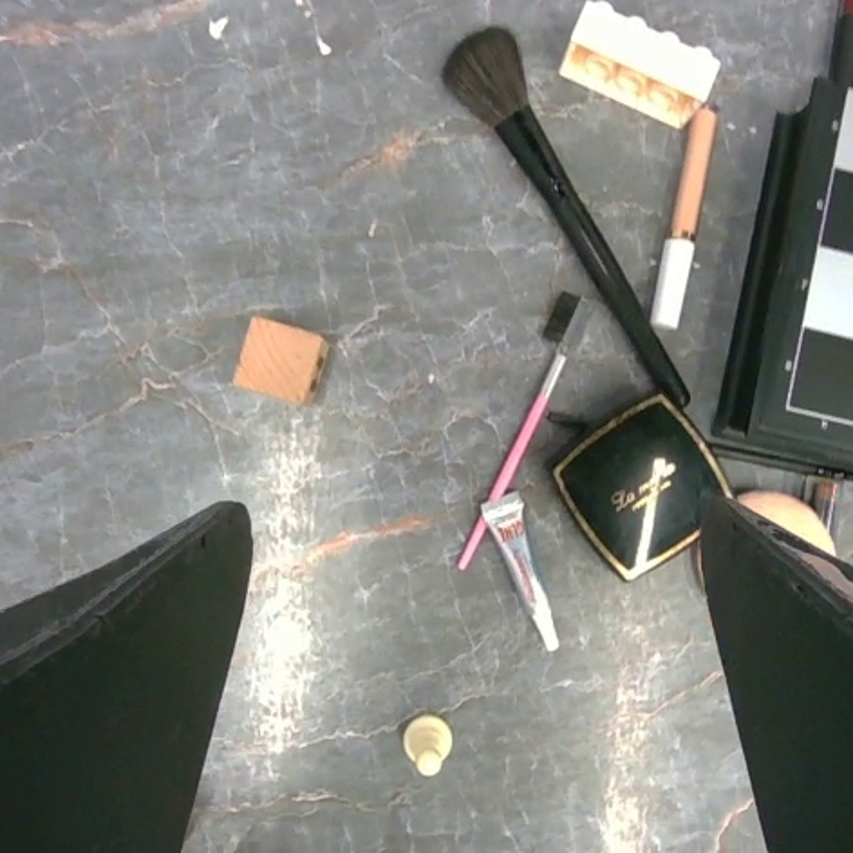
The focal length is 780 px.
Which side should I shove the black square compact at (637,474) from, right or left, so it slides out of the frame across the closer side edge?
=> left
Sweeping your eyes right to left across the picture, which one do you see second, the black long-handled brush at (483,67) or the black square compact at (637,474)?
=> the black long-handled brush
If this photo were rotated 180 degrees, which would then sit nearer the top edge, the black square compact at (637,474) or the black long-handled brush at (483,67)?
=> the black square compact
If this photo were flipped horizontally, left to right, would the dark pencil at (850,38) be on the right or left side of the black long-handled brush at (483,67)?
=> left
